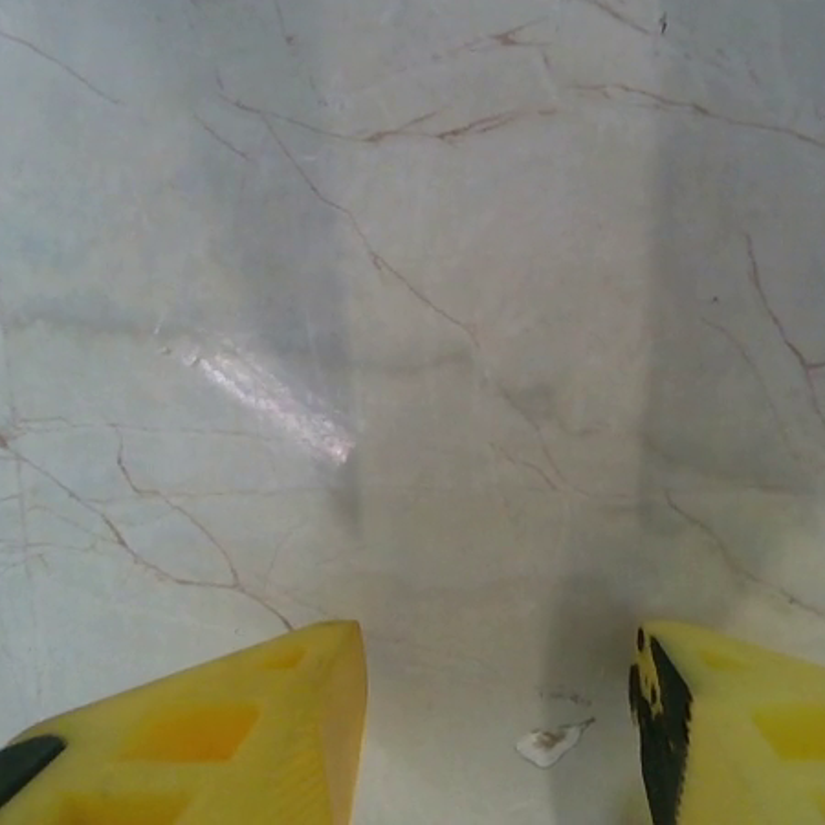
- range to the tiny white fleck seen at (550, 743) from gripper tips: 16 mm
